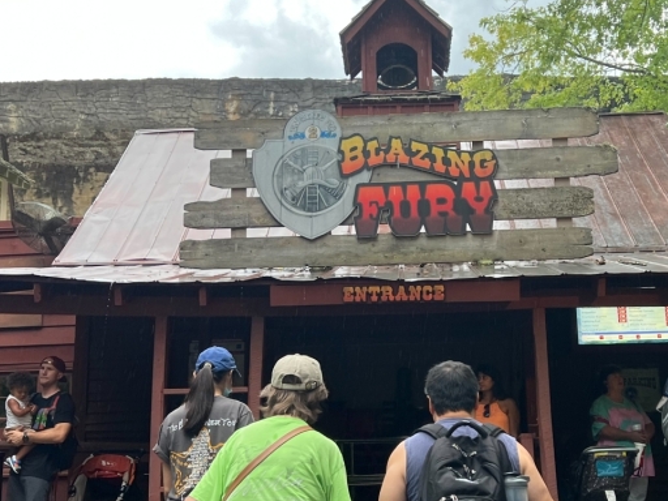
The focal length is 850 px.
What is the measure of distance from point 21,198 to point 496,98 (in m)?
11.6

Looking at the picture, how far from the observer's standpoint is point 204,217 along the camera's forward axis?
24.9ft

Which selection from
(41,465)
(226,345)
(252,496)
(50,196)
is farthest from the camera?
(50,196)

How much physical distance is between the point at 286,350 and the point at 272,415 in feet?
25.0

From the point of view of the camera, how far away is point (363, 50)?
45.4 feet

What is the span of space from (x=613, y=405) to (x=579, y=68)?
8661 millimetres

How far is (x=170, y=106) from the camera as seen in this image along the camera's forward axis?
22.4 meters

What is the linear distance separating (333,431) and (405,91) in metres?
5.67

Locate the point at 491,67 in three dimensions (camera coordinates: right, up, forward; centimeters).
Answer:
(343, 399, 1835)

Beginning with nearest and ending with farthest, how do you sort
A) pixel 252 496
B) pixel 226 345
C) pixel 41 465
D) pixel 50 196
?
pixel 252 496, pixel 41 465, pixel 226 345, pixel 50 196

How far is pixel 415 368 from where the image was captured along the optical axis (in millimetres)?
10786

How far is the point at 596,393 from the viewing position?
966 centimetres

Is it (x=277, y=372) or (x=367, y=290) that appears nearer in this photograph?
(x=277, y=372)

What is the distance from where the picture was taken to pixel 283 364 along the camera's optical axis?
3338mm

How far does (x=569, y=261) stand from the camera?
25.0 ft

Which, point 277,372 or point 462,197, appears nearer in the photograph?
point 277,372

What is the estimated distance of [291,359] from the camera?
3.32 m

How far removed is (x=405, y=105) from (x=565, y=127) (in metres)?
5.57

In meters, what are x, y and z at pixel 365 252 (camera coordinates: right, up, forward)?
(0.29, -0.02, 7.45)

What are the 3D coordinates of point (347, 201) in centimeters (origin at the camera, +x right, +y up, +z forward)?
(13, 43, 755)

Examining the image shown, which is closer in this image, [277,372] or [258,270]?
[277,372]

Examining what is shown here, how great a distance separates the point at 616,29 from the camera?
13703 mm

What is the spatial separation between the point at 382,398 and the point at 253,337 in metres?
3.56
